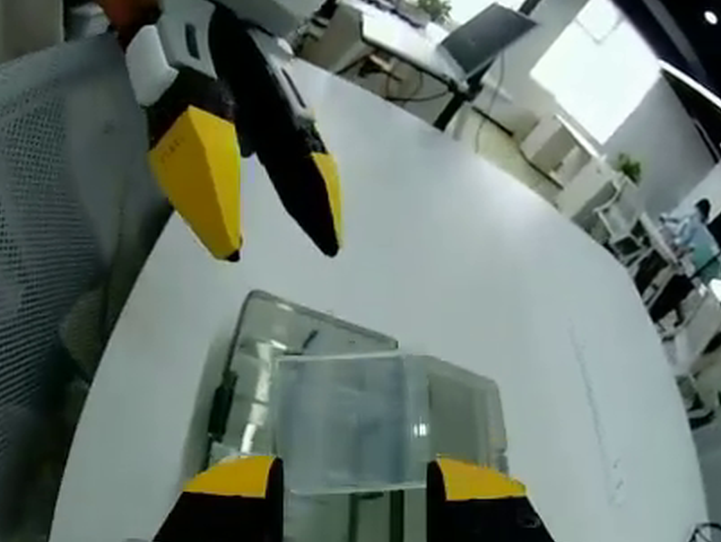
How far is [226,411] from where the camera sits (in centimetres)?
17.9

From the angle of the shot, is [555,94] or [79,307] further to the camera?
[555,94]

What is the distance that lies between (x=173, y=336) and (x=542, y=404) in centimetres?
38.8

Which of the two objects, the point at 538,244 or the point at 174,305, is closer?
the point at 174,305

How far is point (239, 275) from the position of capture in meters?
0.294

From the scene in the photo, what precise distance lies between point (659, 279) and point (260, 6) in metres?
4.413

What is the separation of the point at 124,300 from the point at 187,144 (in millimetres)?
216

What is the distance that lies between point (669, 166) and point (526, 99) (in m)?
2.728

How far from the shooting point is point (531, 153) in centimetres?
430.5

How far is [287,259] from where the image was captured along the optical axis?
0.330 metres

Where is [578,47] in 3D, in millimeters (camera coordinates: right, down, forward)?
(2892, -3024, 3802)

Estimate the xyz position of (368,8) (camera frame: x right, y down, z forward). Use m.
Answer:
(0.055, -1.669, 1.986)

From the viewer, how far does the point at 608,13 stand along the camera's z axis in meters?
3.367

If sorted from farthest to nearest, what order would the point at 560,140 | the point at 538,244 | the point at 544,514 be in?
the point at 560,140 > the point at 538,244 > the point at 544,514

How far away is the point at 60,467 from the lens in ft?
0.486

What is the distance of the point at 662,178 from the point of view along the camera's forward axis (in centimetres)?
449.1

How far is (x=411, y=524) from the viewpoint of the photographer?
191mm

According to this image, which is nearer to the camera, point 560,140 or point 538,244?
point 538,244

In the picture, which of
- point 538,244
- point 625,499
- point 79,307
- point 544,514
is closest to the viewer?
point 79,307

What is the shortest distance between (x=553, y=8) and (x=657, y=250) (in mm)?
3295

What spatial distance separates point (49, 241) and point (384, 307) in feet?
0.934

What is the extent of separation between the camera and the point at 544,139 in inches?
163.14

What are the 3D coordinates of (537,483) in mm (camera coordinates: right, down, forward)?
(178, 209, 305)
